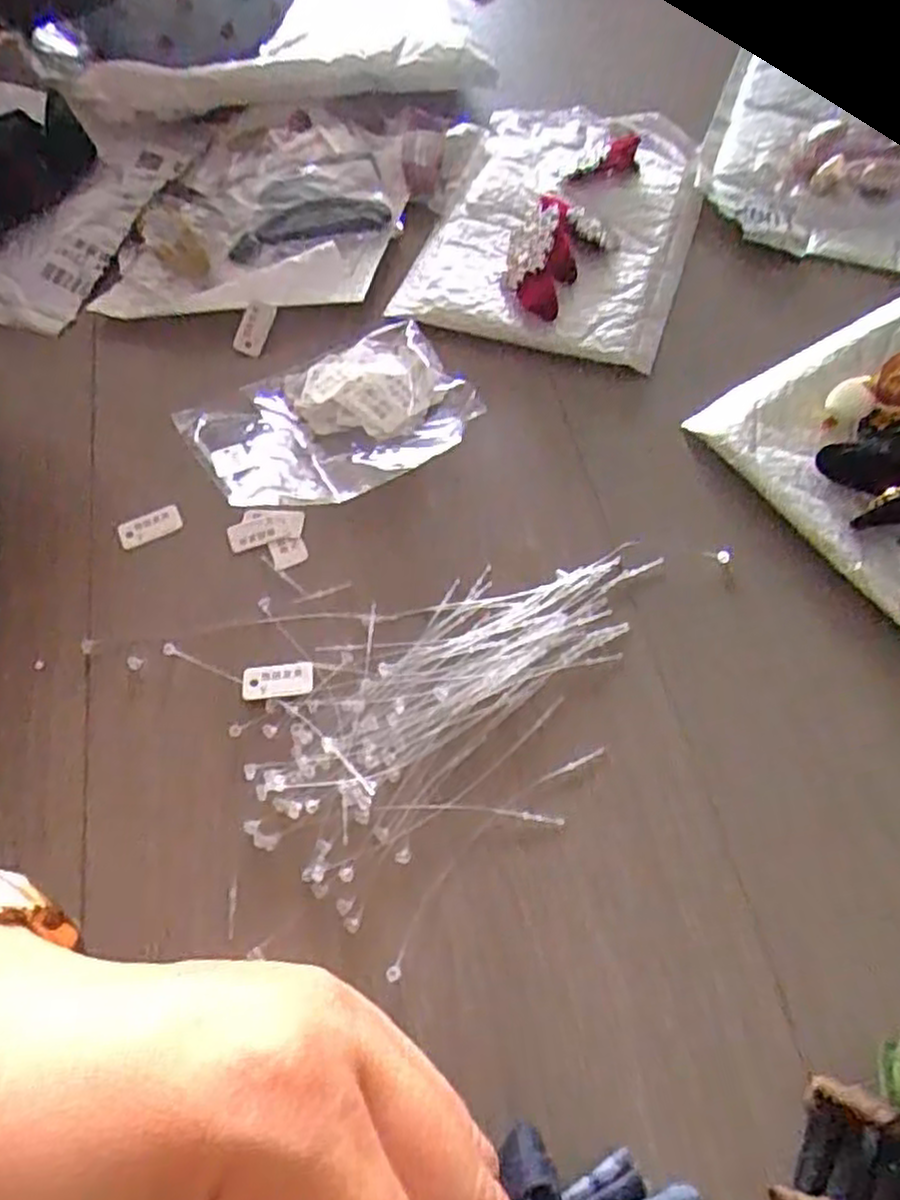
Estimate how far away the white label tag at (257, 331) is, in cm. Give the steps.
Edge pixels: (265, 304), (244, 356)
True size ~ 2.6 cm
Size in pixels = sqrt((265 - 244)**2 + (356 - 304)**2) = 56 px
Focal length ~ 780 px
Depth = focal length * true size / size in pixels = 780 * 2.6 / 56 = 36.2 cm
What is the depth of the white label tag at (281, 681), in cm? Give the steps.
Edge pixels: (241, 686), (313, 678)
True size ~ 2.6 cm
Size in pixels = sqrt((313 - 241)**2 + (686 - 678)**2) = 72 px
Depth = focal length * true size / size in pixels = 780 * 2.6 / 72 = 28.2 cm
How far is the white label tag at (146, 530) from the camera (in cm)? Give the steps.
Edge pixels: (118, 540), (181, 516)
True size ~ 2.8 cm
Size in pixels = sqrt((181 - 118)**2 + (540 - 516)**2) = 67 px
Depth = focal length * true size / size in pixels = 780 * 2.8 / 67 = 32.6 cm
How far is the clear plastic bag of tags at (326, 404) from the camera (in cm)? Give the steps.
Edge pixels: (215, 483), (459, 378)
True size ~ 11.1 cm
Size in pixels = sqrt((459 - 215)**2 + (483 - 378)**2) = 266 px
Depth = focal length * true size / size in pixels = 780 * 11.1 / 266 = 32.5 cm
